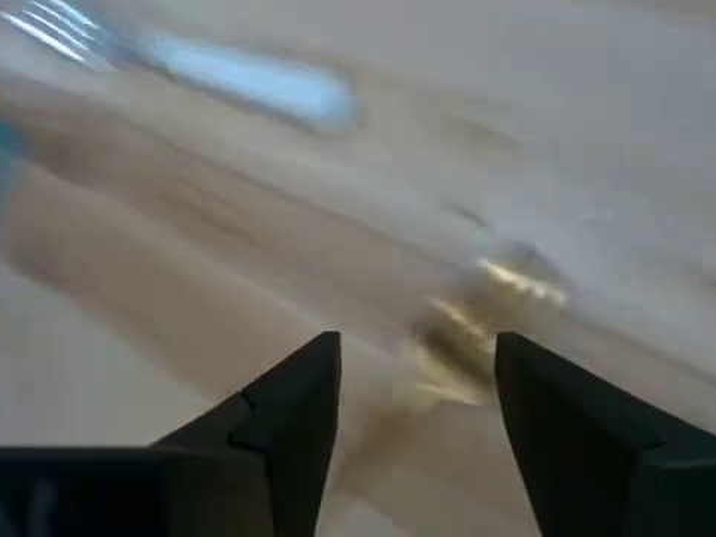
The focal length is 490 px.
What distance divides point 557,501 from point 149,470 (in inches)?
2.67

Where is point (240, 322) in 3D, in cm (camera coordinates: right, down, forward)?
(-4.2, 2.0, 17.6)

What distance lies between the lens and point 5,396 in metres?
0.206

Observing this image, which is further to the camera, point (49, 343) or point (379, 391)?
point (49, 343)

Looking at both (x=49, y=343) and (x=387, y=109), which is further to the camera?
(x=49, y=343)

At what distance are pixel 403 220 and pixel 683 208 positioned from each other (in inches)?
3.30

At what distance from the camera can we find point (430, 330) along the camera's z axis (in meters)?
0.154

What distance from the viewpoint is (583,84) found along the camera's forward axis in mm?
152

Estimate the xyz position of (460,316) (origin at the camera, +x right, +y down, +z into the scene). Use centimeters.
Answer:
(3.2, 1.5, 15.2)

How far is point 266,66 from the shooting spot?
0.632ft

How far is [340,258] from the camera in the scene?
0.552 ft

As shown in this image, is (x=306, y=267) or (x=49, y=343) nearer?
(x=306, y=267)

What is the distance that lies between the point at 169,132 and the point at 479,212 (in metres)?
0.132

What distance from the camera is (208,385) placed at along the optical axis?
176 millimetres

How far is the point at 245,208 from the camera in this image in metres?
0.184

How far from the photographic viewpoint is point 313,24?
189 millimetres

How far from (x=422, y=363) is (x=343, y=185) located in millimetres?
68

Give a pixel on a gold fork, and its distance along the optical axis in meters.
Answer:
[490, 312], 0.149 meters
